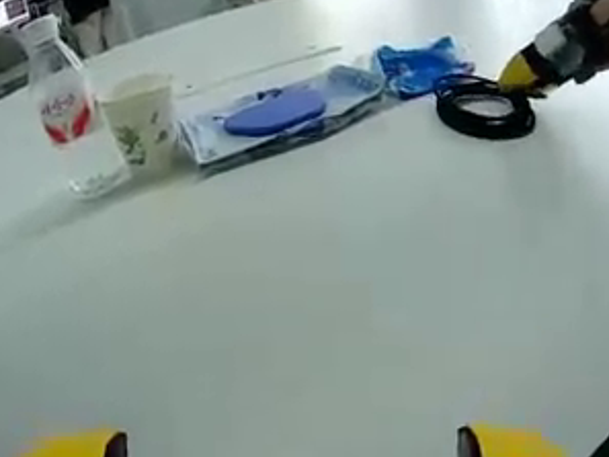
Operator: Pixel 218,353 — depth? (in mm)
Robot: 226mm
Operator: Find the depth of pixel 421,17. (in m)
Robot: 0.736m
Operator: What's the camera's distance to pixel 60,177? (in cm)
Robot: 43.1cm
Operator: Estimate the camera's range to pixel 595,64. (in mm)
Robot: 315mm
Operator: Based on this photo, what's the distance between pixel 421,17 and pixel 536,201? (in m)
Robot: 0.593m
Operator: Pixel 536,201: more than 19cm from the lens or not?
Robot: yes
